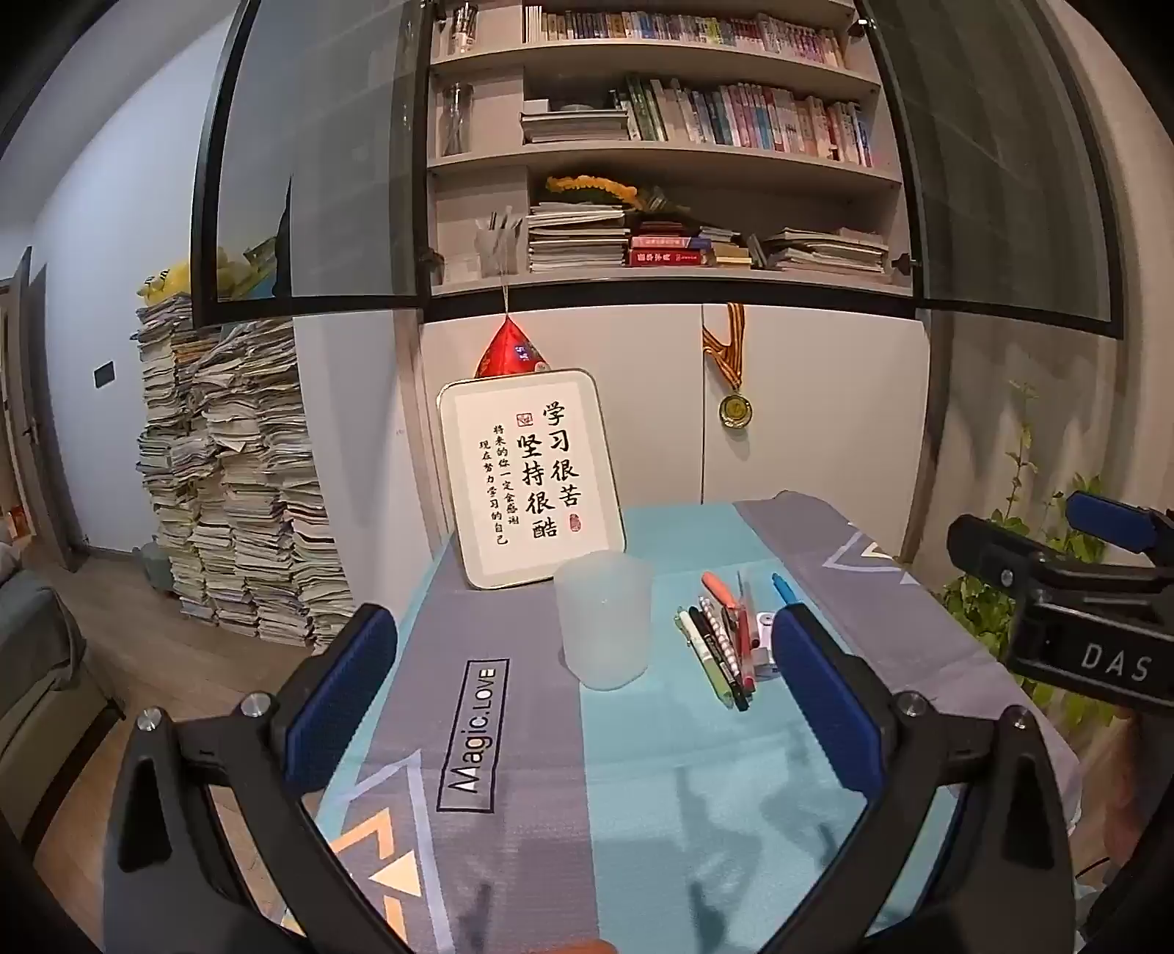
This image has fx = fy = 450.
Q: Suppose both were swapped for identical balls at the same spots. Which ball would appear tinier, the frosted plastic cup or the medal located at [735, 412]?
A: The medal.
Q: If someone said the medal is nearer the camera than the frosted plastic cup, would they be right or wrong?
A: Wrong.
